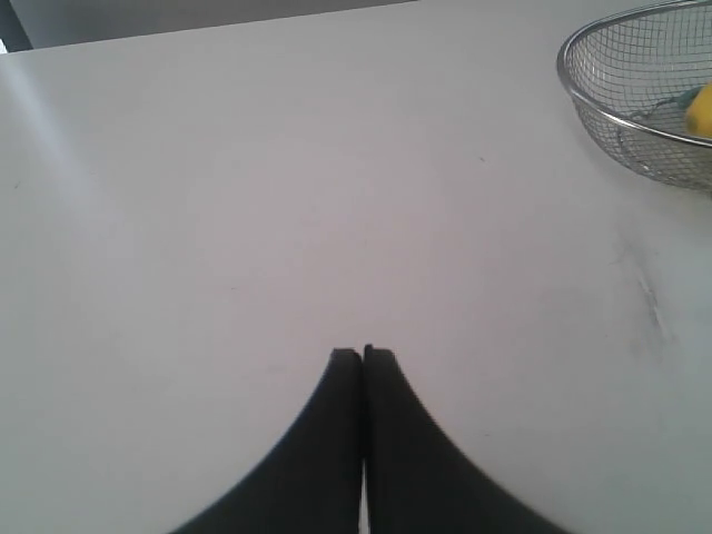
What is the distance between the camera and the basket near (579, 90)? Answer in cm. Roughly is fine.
34 cm
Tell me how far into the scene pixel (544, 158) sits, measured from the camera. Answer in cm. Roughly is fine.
40 cm
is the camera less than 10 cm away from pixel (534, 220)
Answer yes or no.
no
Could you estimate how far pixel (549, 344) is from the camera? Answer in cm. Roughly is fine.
28 cm
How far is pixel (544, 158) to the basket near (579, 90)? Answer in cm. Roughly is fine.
7 cm
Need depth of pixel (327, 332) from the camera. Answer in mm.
292 mm
